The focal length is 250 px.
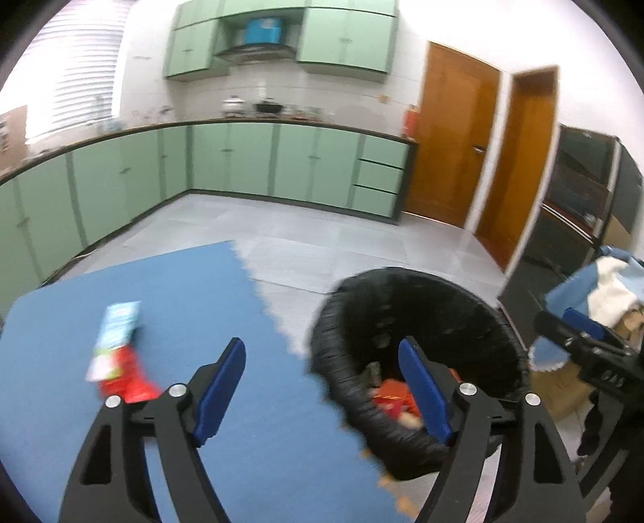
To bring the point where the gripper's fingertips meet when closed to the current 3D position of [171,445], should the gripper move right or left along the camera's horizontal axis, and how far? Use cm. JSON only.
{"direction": "left", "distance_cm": 4.0}

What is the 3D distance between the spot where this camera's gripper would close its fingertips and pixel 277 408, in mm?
140

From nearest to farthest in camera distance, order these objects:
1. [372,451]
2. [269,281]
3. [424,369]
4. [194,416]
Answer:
[194,416]
[424,369]
[372,451]
[269,281]

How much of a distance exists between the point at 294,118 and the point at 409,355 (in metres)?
2.209

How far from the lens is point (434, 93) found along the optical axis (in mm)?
1735

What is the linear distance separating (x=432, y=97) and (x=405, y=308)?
2402 millimetres

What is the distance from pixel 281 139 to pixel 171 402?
2.120 m

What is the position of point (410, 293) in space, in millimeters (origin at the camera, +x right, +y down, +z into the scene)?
(163, 35, 433)

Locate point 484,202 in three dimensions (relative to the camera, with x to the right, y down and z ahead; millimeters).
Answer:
(1708, -754, 2097)

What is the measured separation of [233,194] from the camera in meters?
2.148

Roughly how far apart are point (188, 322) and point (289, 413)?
178 millimetres

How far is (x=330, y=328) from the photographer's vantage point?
296 millimetres

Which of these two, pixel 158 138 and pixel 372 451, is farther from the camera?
pixel 158 138

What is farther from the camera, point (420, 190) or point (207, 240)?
point (420, 190)

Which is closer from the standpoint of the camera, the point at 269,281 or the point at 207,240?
the point at 269,281

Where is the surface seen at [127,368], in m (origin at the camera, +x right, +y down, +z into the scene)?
(-0.197, 0.096, 0.179)

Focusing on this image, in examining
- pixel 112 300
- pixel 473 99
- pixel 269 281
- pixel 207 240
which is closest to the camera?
pixel 112 300

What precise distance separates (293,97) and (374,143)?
1.040 metres

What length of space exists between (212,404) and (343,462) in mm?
176

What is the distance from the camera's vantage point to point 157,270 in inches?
14.39

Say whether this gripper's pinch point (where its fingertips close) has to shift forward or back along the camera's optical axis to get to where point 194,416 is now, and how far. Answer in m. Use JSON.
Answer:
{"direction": "back", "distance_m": 0.069}

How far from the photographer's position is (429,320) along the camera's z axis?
44.3cm

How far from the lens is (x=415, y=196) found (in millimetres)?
2355

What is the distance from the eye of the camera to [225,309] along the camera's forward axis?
0.320 m

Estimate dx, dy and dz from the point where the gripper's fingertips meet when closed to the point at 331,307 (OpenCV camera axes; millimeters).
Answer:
(13, 10, 205)

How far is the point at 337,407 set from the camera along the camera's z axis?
0.744 ft

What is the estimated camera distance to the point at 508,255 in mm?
1720
